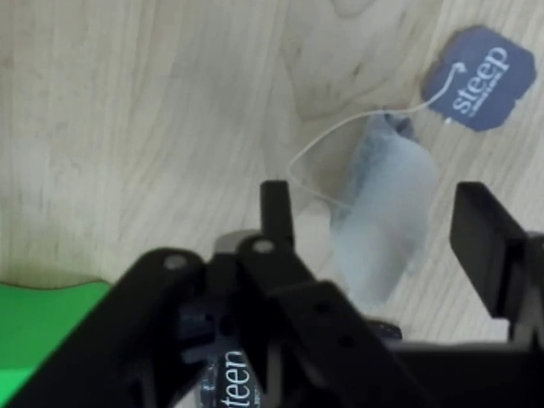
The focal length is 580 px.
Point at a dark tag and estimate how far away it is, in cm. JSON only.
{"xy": [479, 79], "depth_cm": 17.1}
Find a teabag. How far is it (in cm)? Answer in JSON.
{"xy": [386, 220], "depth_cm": 15.6}
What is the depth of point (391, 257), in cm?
15.3
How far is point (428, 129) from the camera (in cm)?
17.9
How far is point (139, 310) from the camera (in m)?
0.101
